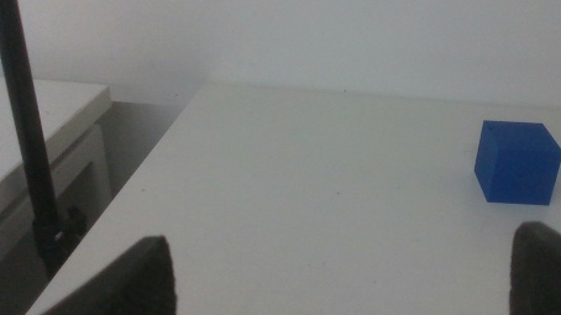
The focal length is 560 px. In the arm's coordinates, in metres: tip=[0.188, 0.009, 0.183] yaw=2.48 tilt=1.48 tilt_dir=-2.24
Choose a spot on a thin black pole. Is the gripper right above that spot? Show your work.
Thin black pole: pixel (19, 90)
Where the gripper would land: below the image
Gap right in the image: about -0.241 m
Gap up in the image: about 0.316 m
Image right, in the arm's axes = (cos(yaw), sin(yaw)) = (cos(2.48), sin(2.48)) = (-0.789, 0.614)
Image up, in the arm's axes = (-sin(yaw), cos(yaw)) = (-0.614, -0.789)
Move = gap right * image right + gap up * image up = -0.241 * (-0.789, 0.614) + 0.316 * (-0.614, -0.789) = (-0.004, -0.397) m
New position = tip + move = (0.188, 0.009) + (-0.004, -0.397) = (0.184, -0.388) m
Distance to move = sqrt((-0.004)^2 + (-0.397)^2) = 0.397 m
Lined up (within 0.02 m)? 0.397 >= 0.02, so no
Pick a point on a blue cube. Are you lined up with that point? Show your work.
Blue cube: pixel (517, 162)
Where the gripper would land: below the image
Gap right in the image: about 0.153 m
Gap up in the image: about 0.294 m
Image right, in the arm's axes = (cos(yaw), sin(yaw)) = (cos(2.48), sin(2.48)) = (-0.789, 0.614)
Image up, in the arm's axes = (-sin(yaw), cos(yaw)) = (-0.614, -0.789)
Move = gap right * image right + gap up * image up = 0.153 * (-0.789, 0.614) + 0.294 * (-0.614, -0.789) = (-0.301, -0.138) m
New position = tip + move = (0.188, 0.009) + (-0.301, -0.138) = (-0.113, -0.129) m
Distance to move = sqrt((-0.301)^2 + (-0.138)^2) = 0.331 m
Lined up (within 0.02 m)? 0.331 >= 0.02, so no
